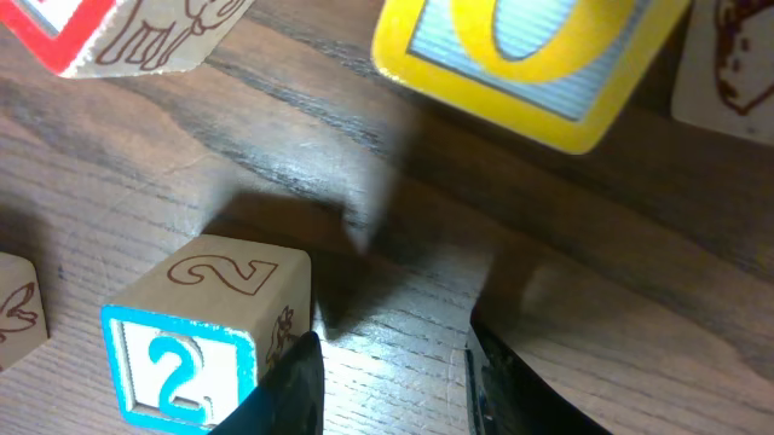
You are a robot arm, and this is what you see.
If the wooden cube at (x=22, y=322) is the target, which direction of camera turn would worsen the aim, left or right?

Right.

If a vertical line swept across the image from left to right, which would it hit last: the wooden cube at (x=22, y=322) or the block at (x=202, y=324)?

The block.

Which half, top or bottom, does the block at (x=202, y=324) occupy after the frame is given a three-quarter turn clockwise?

Bottom.

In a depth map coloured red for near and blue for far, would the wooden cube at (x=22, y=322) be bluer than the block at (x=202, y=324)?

Yes.

